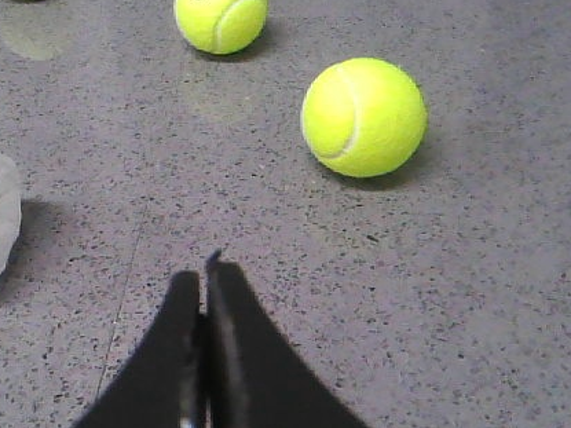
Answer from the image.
> Would the tennis ball @ (362, 114) make it through a 3cm-wide passage? True or false?
false
